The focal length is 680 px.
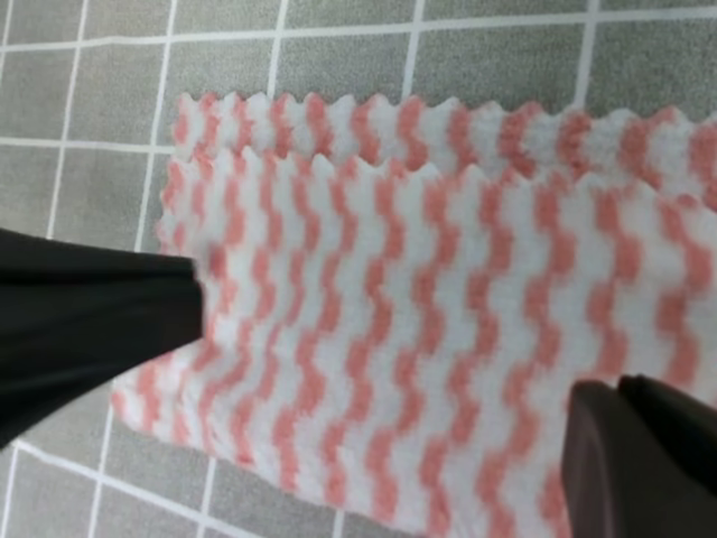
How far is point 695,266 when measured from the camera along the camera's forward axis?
0.493 feet

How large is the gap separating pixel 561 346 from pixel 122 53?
7.43 inches

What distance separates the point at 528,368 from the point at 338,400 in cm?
5.4

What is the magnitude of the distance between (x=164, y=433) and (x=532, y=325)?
12.7 centimetres

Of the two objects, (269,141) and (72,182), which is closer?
(269,141)

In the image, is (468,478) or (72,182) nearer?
(468,478)

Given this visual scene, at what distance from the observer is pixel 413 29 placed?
19.3 cm

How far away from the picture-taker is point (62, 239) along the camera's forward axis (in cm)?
26.1

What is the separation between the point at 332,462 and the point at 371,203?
0.073 metres

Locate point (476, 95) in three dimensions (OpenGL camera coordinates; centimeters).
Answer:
(3.5, 5.1, -18.2)

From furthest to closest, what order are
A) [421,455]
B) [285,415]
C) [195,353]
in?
[195,353] → [285,415] → [421,455]

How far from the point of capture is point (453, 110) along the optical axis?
7.27 inches

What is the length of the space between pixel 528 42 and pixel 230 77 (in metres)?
0.098

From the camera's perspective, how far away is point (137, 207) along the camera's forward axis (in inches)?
9.56

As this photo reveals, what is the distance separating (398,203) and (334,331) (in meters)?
0.041

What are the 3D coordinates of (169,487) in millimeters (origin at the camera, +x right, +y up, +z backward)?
(-58, -65, -226)

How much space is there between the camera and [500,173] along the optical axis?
17.6 centimetres

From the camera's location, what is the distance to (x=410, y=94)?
0.192m

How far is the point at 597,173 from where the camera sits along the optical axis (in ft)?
0.536

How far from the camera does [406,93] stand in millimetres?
193

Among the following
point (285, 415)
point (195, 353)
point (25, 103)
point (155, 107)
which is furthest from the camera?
point (25, 103)

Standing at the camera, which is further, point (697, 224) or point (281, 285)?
point (281, 285)

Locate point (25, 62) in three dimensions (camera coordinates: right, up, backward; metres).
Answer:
(-0.131, 0.092, -0.281)
